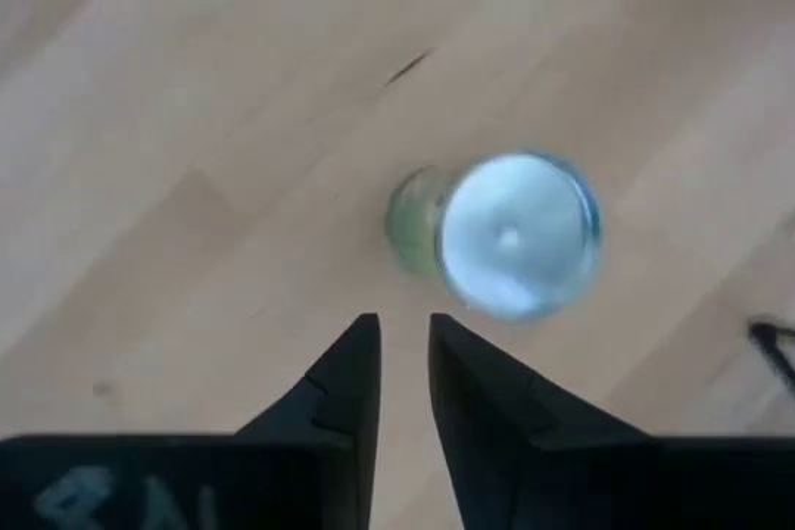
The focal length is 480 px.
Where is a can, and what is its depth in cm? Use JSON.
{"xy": [490, 225], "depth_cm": 18.6}
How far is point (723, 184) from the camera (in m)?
0.30
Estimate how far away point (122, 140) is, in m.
0.25
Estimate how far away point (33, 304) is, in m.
0.26
